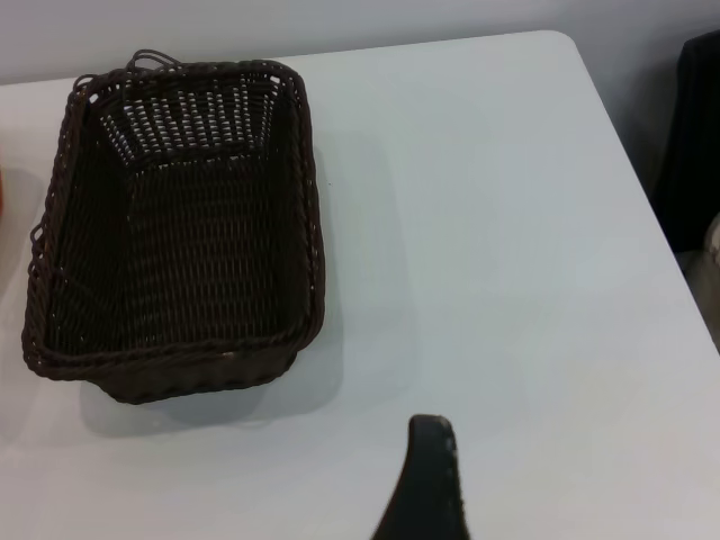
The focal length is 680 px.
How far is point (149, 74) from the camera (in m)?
0.576
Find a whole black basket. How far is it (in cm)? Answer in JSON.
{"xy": [181, 225], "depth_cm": 59.1}
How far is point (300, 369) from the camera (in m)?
0.517
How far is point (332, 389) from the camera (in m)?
0.507
